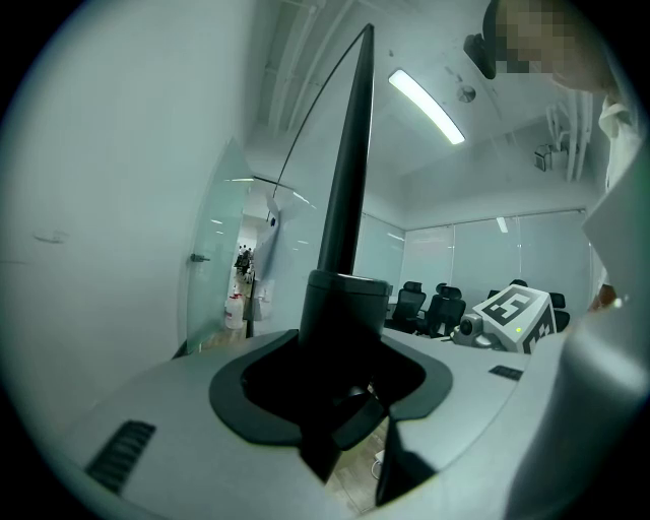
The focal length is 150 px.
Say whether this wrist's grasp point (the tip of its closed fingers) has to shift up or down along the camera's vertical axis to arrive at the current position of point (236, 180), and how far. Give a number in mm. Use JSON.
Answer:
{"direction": "up", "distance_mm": 1053}

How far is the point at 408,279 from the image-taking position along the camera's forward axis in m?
3.164

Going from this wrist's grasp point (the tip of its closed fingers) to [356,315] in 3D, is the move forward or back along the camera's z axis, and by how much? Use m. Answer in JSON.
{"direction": "back", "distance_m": 0.030}

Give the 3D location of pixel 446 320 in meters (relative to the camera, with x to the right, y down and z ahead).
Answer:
(1.650, 0.883, 1.705)

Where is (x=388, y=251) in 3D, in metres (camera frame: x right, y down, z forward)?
(1.374, -0.111, 3.250)

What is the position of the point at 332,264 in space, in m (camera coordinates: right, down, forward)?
(0.004, 0.005, 0.094)

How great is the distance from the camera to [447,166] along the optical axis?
2.472 meters

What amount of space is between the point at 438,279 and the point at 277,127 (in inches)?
160.78

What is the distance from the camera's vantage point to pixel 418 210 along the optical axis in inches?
122.46

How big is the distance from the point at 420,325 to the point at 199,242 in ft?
10.285

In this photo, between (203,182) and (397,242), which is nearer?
(203,182)

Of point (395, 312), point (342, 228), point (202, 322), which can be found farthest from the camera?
point (395, 312)

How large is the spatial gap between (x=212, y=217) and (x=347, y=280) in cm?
189.3

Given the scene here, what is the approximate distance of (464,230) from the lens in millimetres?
2265

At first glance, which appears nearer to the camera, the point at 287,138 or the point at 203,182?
the point at 203,182

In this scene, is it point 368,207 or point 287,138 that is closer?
point 287,138

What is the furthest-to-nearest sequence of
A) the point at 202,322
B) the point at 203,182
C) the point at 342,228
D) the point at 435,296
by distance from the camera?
the point at 435,296, the point at 202,322, the point at 203,182, the point at 342,228

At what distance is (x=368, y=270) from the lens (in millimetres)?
3032

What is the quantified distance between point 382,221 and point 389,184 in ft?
3.203

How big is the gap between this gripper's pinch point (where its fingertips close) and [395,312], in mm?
2797

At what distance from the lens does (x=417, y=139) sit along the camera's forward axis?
2.146m

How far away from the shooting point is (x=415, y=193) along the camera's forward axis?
321.6 cm

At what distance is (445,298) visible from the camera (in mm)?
1801

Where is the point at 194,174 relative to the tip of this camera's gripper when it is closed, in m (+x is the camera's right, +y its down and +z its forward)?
(-1.107, -0.741, 0.845)

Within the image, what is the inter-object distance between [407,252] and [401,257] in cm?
18.5

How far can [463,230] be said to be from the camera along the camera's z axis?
2283 millimetres

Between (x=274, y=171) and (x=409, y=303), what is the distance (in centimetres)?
311.0
